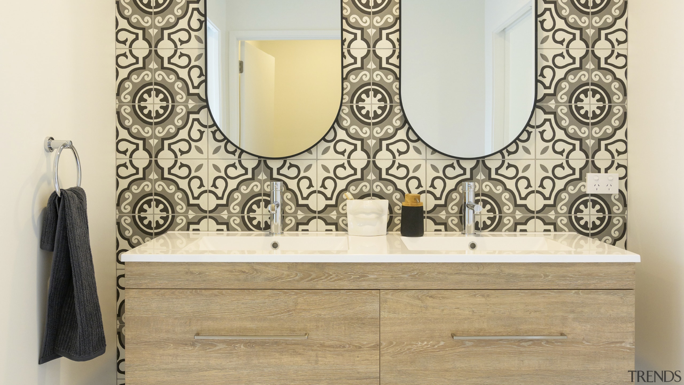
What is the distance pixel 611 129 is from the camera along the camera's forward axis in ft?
5.16

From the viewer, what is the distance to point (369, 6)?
5.15 feet

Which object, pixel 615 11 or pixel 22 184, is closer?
pixel 22 184

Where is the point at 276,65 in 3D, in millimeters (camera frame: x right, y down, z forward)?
(-259, -504, 1563)

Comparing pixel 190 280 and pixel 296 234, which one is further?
pixel 296 234

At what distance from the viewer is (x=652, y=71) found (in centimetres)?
143

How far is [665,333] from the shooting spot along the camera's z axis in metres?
1.38

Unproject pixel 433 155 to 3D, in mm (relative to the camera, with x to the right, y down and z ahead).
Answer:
(368, -148, 1589)

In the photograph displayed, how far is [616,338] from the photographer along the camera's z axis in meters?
1.14

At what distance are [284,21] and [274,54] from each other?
0.14 metres

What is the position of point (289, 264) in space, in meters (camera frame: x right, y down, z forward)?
(-0.15, 0.21, 1.15)

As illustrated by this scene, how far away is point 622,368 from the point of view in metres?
1.14

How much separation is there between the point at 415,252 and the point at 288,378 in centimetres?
52

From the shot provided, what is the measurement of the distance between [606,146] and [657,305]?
62cm

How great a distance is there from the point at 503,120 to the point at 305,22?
0.87m

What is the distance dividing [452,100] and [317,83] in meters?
0.54

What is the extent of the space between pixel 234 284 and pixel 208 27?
103 cm

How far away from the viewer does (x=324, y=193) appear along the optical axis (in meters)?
1.60

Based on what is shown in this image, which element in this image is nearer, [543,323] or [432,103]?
[543,323]

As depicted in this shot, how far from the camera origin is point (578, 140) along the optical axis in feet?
5.18

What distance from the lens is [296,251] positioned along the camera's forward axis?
3.93ft
